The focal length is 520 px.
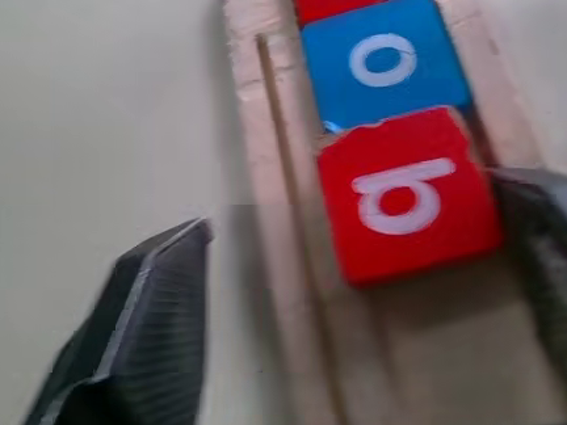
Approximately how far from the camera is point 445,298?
0.329ft

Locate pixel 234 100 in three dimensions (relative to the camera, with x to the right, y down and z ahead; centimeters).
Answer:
(-1.2, -2.8, 12.7)

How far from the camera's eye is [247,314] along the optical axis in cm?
11.0

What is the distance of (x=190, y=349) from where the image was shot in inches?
3.45

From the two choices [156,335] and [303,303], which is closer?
[156,335]

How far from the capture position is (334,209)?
4.01 inches

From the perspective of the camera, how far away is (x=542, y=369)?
0.308ft

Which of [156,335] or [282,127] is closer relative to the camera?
[156,335]

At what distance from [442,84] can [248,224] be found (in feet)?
0.169

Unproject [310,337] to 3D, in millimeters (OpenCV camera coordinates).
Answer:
(5, 24, 102)

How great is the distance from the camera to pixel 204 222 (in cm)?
10.6

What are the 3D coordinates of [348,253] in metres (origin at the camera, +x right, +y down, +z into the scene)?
(0.012, 0.008, 0.099)

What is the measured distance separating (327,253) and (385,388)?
28 millimetres

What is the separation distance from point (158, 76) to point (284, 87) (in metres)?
0.035

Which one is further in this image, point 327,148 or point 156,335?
point 327,148

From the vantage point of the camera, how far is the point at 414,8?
0.114 meters

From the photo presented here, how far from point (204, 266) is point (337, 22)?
0.204ft

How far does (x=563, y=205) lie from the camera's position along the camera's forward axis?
0.072m

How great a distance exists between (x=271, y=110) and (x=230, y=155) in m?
0.014

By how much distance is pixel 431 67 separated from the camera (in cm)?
10.9
